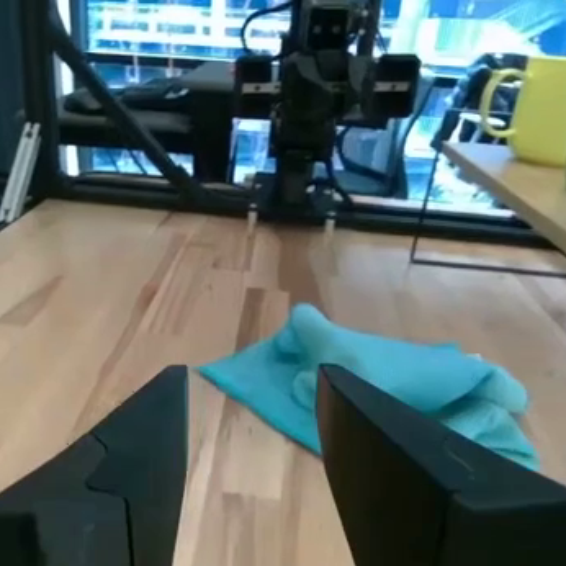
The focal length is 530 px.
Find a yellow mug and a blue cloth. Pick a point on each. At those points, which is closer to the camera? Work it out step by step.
Yellow mug: pixel (539, 136), depth ~ 49.5 cm
Blue cloth: pixel (452, 385), depth ~ 33.1 cm
Compare the depths: 33.1 < 49.5
Closer to the camera: blue cloth
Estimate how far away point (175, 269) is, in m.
0.596
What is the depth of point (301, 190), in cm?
73.0
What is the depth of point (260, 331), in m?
0.484
